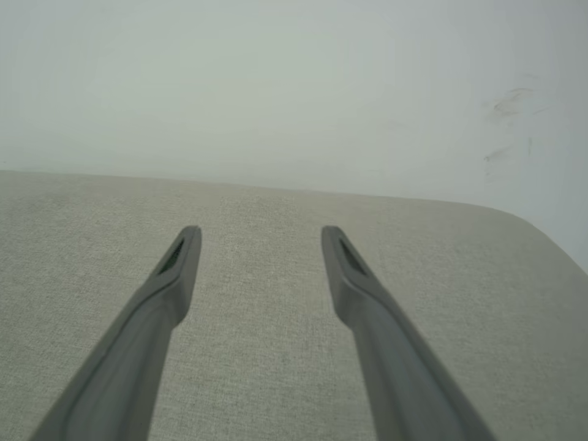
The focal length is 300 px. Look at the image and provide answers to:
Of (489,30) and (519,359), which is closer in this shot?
(519,359)

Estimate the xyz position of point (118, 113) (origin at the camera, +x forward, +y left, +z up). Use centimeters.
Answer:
(58.1, 36.7, 22.5)

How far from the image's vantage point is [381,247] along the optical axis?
13.77 inches

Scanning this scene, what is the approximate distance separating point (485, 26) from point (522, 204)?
0.36 meters

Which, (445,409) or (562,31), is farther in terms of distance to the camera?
(562,31)

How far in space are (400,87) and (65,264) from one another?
568mm

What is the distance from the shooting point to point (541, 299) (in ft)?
1.03

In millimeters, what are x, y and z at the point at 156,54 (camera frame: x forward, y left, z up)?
(522, 255, 310)

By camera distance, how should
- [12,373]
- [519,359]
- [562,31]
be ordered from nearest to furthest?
1. [12,373]
2. [519,359]
3. [562,31]

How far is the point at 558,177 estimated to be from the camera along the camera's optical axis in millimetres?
619

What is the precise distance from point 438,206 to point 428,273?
178mm

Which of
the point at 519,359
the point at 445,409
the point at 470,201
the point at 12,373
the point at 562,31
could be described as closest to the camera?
the point at 445,409

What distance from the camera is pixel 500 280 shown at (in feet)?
1.08

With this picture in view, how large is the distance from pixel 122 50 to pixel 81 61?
0.313 ft

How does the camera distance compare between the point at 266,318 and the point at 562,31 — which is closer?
the point at 266,318

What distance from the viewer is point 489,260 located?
1.168 feet

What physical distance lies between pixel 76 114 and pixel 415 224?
2.265 ft

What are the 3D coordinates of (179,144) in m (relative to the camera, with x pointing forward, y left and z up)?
(0.613, 0.245, 0.163)

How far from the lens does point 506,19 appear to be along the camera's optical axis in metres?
0.48

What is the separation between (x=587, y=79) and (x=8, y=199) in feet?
3.06

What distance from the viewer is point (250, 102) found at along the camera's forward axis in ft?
1.85

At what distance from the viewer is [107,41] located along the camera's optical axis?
51.0 cm

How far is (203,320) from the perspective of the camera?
0.24 metres
